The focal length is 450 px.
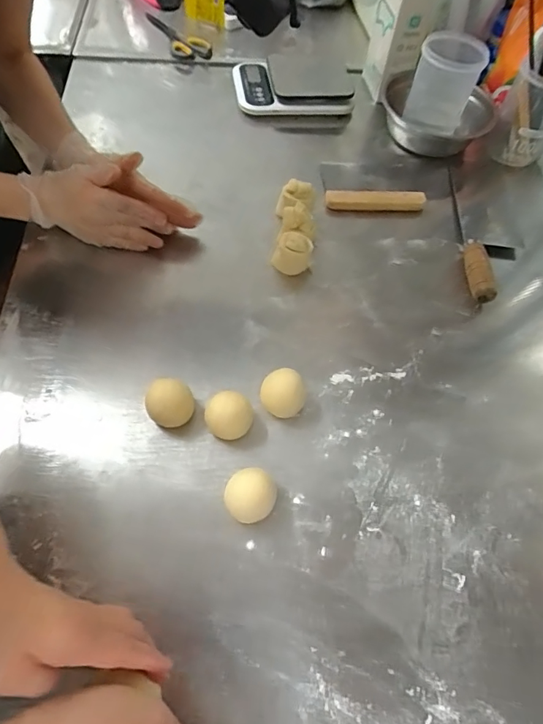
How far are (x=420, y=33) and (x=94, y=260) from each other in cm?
60.6

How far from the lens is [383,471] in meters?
0.47

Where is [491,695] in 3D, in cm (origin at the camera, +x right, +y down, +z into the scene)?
(18.4, 27.9, 37.6)

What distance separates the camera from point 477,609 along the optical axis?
408mm

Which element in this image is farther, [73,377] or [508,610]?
[73,377]

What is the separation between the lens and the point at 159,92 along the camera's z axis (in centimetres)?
81.9

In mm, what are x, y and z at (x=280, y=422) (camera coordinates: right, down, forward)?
(10, 67, 495)

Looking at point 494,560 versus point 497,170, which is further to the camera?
point 497,170

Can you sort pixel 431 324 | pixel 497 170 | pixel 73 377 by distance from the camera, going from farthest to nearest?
1. pixel 497 170
2. pixel 431 324
3. pixel 73 377

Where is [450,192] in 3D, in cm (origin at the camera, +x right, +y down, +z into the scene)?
(30.3, -28.7, 75.9)

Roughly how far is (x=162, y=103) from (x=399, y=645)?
87.3 centimetres

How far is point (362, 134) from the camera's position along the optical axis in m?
0.78

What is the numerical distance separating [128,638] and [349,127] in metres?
0.81

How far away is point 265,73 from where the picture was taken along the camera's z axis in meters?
0.78

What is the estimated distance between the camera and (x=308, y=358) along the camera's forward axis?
1.732ft

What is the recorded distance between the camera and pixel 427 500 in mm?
455

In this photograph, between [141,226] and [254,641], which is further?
[141,226]

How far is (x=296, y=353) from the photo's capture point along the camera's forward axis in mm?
532

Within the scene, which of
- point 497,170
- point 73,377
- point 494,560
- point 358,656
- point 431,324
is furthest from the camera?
point 497,170

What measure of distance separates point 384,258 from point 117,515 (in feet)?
1.51

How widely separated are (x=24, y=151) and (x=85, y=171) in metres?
0.37

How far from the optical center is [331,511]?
44.6 cm

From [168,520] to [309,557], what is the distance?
139mm
